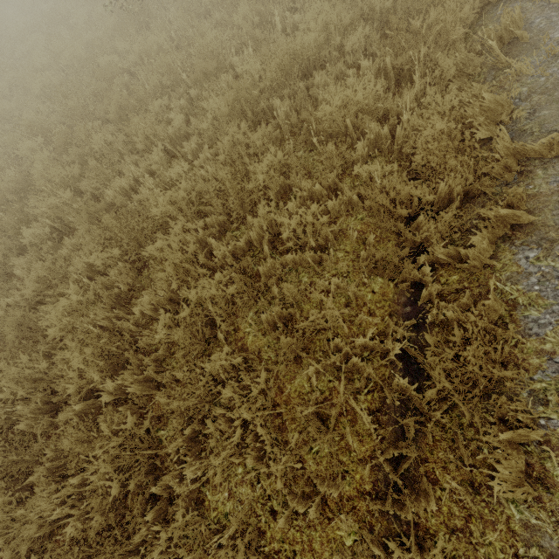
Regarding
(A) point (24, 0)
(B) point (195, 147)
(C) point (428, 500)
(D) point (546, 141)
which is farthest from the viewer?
(A) point (24, 0)

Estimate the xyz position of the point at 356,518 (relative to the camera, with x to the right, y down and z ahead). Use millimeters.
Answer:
(610, 1886, 2207)

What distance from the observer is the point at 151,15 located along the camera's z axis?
7.09 metres

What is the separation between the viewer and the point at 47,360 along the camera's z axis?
137 inches

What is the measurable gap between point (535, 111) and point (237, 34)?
565 cm

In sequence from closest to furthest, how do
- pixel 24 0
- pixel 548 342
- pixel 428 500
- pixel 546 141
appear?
pixel 428 500 → pixel 548 342 → pixel 546 141 → pixel 24 0

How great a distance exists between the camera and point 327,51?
15.1 ft

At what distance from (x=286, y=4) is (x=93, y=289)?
601cm

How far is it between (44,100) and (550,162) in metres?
10.2

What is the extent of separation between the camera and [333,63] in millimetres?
4742

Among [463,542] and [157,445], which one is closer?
[463,542]

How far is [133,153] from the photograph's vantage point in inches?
204

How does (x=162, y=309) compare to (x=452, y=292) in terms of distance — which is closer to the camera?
(x=452, y=292)

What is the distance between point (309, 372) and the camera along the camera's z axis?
254cm

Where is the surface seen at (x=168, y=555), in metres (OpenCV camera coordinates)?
(-0.92, 2.28, 2.31)

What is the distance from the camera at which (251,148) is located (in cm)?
412

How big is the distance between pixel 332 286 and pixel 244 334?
4.08ft

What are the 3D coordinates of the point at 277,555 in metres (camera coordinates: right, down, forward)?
(-0.02, 2.23, 2.25)

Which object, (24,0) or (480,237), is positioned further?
(24,0)

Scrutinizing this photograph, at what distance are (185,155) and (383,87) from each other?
318 cm

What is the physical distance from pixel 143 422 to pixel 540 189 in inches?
177

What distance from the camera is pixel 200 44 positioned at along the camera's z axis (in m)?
5.12

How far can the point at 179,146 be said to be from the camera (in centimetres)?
501
